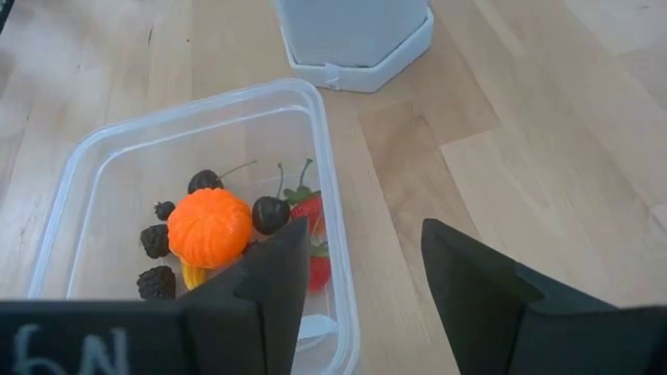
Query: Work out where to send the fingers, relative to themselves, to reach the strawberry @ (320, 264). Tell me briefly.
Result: Shift 1.8 cm to the left, 5.6 cm down and 7.5 cm forward.
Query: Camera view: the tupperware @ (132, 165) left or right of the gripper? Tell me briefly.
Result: Left for the tupperware @ (132, 165).
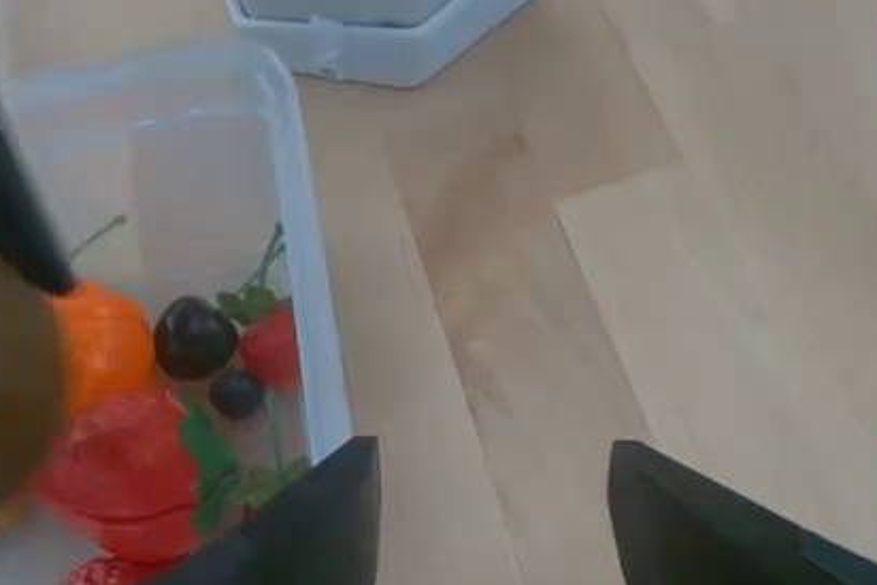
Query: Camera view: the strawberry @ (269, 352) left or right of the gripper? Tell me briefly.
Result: Left for the strawberry @ (269, 352).
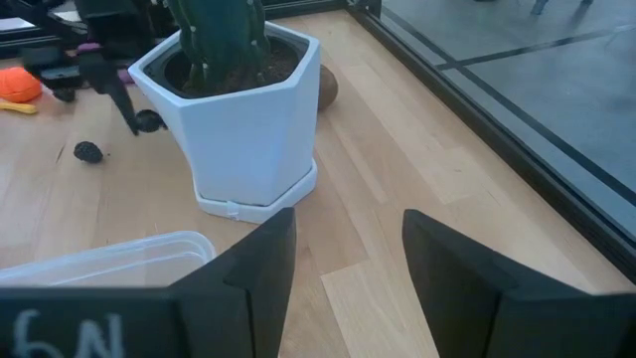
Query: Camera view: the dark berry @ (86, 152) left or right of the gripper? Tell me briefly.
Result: Left for the dark berry @ (86, 152).
